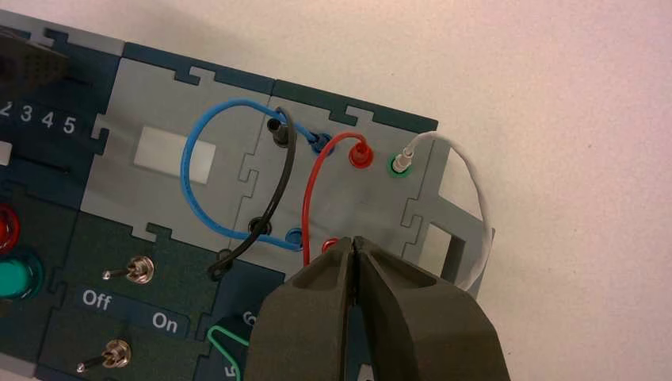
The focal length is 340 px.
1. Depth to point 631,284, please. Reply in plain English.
Roughly 26.5 cm from the viewpoint.
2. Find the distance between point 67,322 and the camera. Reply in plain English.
Point 67,322 sits about 20.9 cm away.
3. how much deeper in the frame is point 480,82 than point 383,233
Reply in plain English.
Point 480,82 sits 8.3 cm further back.
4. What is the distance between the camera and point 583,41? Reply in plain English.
That's 27.3 cm.
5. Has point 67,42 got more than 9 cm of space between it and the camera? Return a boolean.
True
